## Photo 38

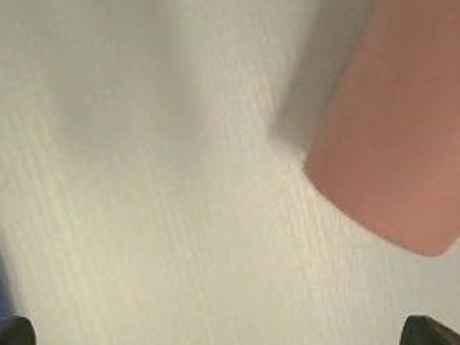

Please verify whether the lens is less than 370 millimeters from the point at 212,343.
yes
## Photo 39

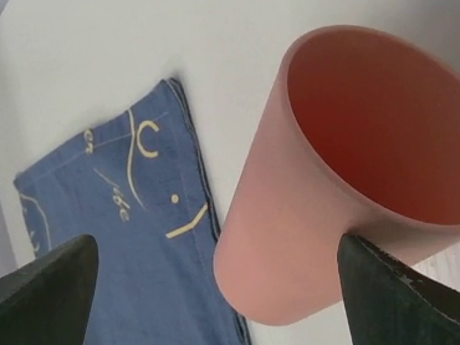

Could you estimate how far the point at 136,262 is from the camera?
In camera coordinates, the point at 136,262 has a depth of 460 millimeters.
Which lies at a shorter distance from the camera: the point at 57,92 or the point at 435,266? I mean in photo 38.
Of the point at 57,92 and the point at 435,266, the lower depth value goes to the point at 57,92.
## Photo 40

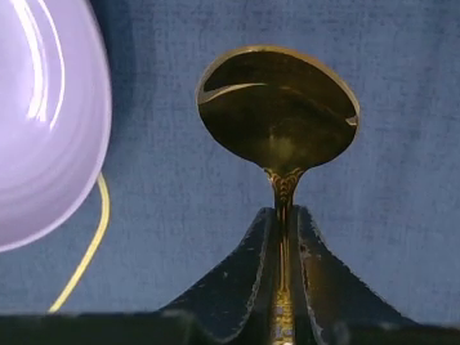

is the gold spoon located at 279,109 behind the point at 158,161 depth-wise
no
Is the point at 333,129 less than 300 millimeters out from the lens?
yes
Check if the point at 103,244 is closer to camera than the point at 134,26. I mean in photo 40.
no
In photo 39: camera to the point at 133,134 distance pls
The point at 133,134 has a depth from the camera of 398 millimeters.
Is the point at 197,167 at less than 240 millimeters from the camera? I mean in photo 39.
no
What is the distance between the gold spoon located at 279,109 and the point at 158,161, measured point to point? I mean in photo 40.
Going straight from the gold spoon located at 279,109 to the point at 158,161 covers 143 millimeters.
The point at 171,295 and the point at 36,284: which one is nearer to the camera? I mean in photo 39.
Looking at the point at 171,295 and the point at 36,284, what sits nearer the lens is the point at 36,284.
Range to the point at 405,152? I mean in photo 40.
From the lens, the point at 405,152 is about 228 millimeters away.
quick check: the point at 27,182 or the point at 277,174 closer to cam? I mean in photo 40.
Of the point at 27,182 and the point at 277,174, the shallower in depth is the point at 277,174.
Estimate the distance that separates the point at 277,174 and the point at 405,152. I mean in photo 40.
The point at 405,152 lies at a distance from the point at 277,174 of about 122 millimeters.
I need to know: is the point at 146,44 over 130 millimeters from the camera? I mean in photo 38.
yes
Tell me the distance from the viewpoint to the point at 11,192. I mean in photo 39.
Along the camera's viewing axis, the point at 11,192 is 829 millimeters out.
